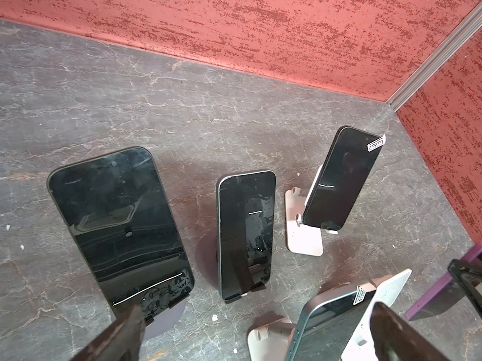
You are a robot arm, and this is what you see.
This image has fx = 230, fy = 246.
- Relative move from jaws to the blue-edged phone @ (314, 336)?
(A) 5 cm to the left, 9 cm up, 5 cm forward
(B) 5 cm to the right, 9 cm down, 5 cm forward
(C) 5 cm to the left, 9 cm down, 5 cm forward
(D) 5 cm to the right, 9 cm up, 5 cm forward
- B
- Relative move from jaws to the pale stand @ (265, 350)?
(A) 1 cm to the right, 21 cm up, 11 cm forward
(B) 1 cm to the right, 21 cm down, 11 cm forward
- B
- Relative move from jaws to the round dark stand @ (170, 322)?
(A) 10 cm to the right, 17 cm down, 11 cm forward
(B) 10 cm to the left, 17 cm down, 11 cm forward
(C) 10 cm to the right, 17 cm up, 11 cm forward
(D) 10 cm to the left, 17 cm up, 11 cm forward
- B
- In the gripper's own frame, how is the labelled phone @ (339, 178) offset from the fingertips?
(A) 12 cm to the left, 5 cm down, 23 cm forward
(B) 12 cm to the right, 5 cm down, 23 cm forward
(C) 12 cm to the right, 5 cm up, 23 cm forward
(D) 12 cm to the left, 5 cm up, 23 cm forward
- B
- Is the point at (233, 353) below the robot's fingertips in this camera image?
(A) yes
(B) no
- A
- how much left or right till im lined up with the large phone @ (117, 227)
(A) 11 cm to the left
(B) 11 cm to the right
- A
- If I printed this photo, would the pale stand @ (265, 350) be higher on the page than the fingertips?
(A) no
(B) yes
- A
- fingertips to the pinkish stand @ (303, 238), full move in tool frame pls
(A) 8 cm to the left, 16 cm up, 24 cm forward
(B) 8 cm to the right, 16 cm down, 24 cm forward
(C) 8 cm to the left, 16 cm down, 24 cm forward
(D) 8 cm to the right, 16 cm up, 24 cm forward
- B
